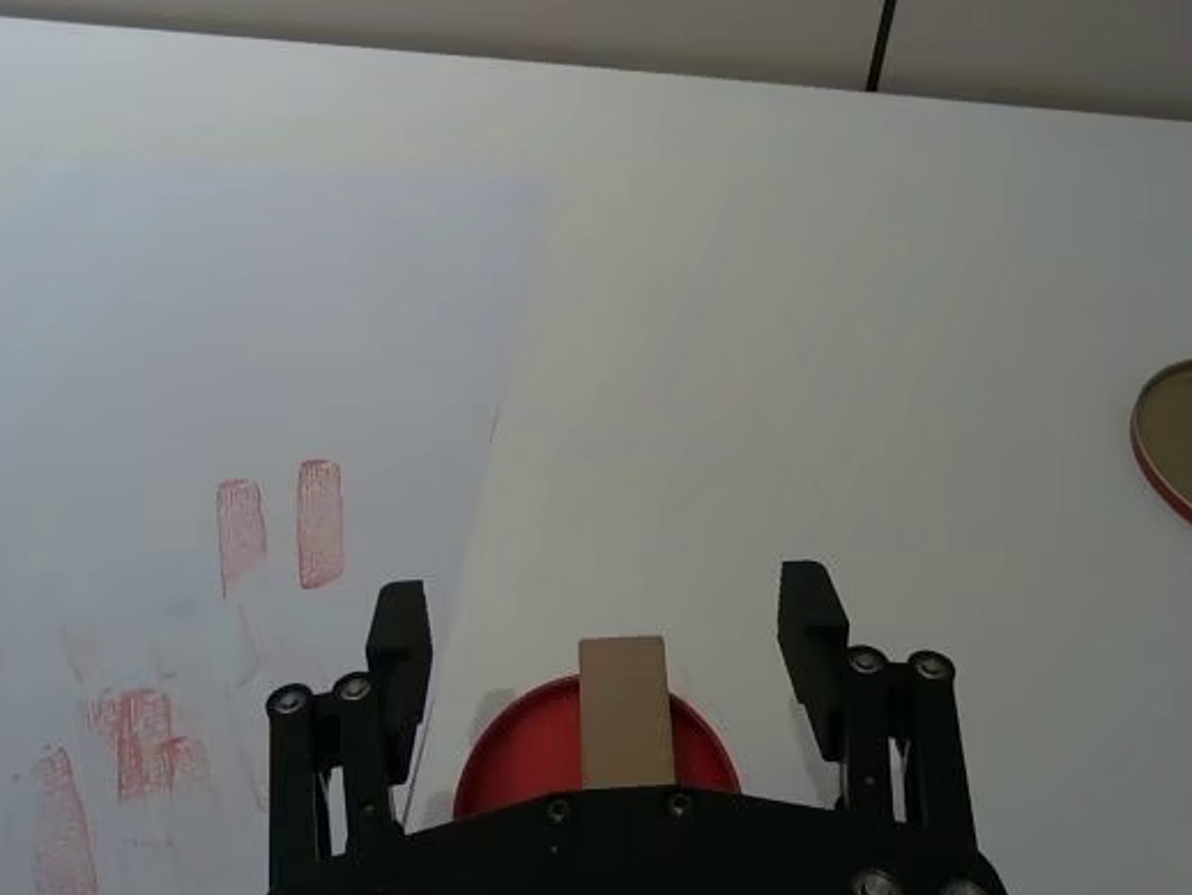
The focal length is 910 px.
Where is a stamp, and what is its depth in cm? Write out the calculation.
Location: (627, 709)
Opposite edges: (580, 713), (667, 709)
Size in pixels = √((667 - 580)² + (713 - 709)²) = 87 px
Real size ≈ 2.0 cm
Depth = focal length × real size / size in pixels = 910 × 2.0 / 87 = 20.9 cm
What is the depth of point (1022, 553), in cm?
28.1
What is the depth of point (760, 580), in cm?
28.0
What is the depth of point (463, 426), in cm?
31.0
